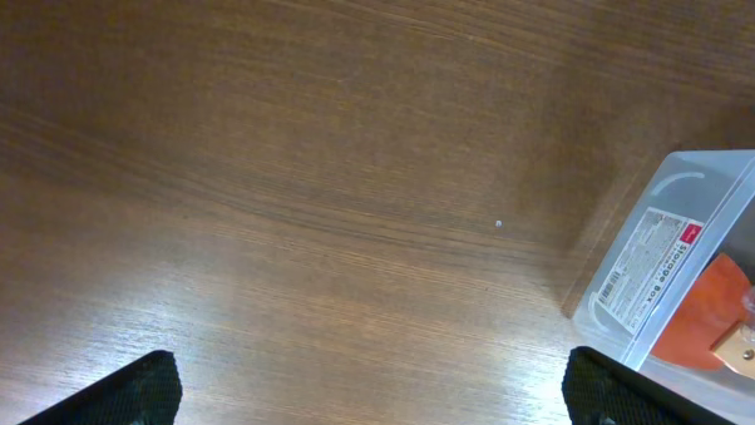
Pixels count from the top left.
end effector tip to the wooden handle distance (m):
0.394
the container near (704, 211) lateral side relative to the gripper:
right
the container camera depth (m):
0.245
